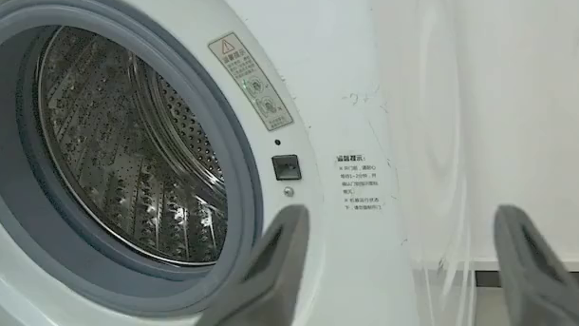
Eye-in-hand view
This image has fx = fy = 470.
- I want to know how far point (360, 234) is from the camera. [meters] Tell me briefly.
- From the viewpoint of this photo, point (360, 234) is 0.372 meters away.
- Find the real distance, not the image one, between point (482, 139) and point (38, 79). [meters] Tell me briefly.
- Point (482, 139) and point (38, 79) are 0.657 meters apart.
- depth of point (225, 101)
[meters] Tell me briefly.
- Looking through the camera, point (225, 101) is about 0.408 meters away.
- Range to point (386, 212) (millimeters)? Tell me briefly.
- The estimated depth of point (386, 212) from the camera is 355 millimeters.
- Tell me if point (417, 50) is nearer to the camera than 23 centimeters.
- No.
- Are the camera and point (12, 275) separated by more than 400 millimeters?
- Yes.
